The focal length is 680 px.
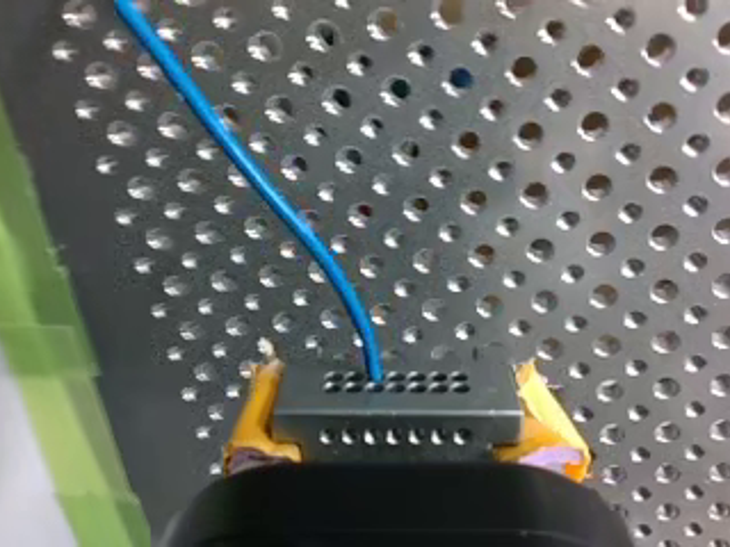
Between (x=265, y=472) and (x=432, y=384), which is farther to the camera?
(x=432, y=384)

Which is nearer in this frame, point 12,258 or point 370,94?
point 370,94

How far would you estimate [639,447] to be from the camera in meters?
0.270

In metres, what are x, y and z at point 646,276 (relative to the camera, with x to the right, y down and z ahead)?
(0.098, 0.001, 0.237)

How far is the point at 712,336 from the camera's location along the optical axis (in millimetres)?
242

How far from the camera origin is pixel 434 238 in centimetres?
24.5

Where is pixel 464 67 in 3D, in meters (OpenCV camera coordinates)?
(0.031, -0.065, 0.218)

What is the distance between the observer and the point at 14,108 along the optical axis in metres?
0.252

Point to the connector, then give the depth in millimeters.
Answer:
(398, 413), 110 millimeters

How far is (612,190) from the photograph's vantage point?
226 millimetres

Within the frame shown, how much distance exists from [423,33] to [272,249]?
0.309 feet

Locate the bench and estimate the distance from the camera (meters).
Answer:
(635,229), 0.230 meters

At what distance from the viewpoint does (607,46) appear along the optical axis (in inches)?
8.21

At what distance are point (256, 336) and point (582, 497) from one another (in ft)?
0.683

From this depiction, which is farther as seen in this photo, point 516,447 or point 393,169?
point 393,169

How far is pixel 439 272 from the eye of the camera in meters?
0.250

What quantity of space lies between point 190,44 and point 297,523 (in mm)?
191

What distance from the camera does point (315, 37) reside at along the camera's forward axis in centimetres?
22.2

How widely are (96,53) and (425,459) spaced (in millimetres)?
193
